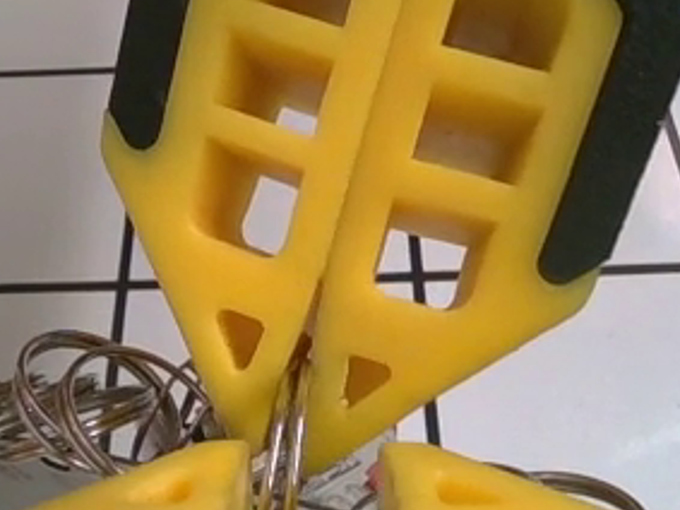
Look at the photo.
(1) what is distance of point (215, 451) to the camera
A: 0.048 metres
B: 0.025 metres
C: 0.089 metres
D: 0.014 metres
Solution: C
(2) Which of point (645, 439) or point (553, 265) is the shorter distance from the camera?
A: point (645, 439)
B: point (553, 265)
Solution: B
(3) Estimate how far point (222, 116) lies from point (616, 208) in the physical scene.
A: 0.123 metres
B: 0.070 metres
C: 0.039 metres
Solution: C
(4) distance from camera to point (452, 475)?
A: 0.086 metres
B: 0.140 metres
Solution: A
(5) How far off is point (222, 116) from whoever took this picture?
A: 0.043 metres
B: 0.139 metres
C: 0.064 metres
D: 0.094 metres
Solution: D
